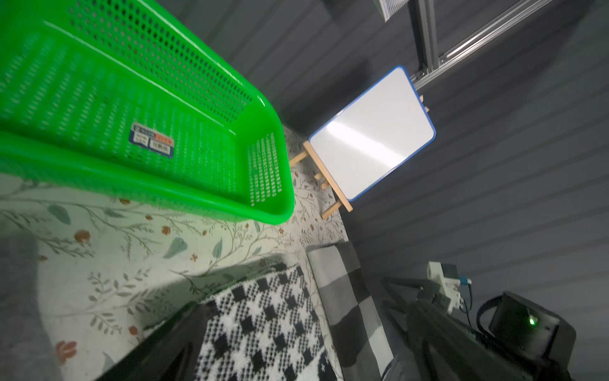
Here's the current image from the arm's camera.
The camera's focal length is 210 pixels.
Aligning the TCP with the basket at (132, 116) requires a shift to the left.
In the gripper frame, the vertical correction needed to align with the basket is 3.9 cm up.
